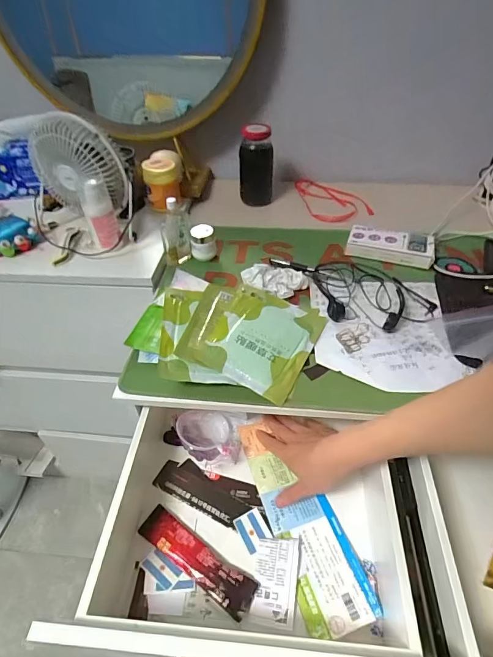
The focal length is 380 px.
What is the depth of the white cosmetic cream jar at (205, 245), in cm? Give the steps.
Edges: (203, 223), (203, 261)
Actual size ≈ 6.4 cm
Apparent size = 261 - 223 = 38 px
Depth = focal length * actual size / apparent size = 380 * 6.4 / 38 = 64.0 cm
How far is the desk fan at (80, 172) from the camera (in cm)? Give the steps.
Edges: (35, 123), (130, 223)
Actual size ≈ 22.2 cm
Apparent size = sqrt((130 - 35)^2 + (223 - 123)^2) = 138 px
Depth = focal length * actual size / apparent size = 380 * 22.2 / 138 = 61.1 cm
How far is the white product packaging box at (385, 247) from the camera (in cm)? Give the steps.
Edges: (348, 238), (435, 253)
Actual size ≈ 14.9 cm
Apparent size = sqrt((435 - 348)^2 + (253 - 238)^2) = 88 px
Depth = focal length * actual size / apparent size = 380 * 14.9 / 88 = 64.3 cm
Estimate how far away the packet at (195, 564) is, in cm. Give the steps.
Edges: (149, 514), (250, 605)
Actual size ≈ 15.0 cm
Apparent size = sqrt((250 - 149)^2 + (605 - 514)^2) = 136 px
Depth = focal length * actual size / apparent size = 380 * 15.0 / 136 = 41.9 cm
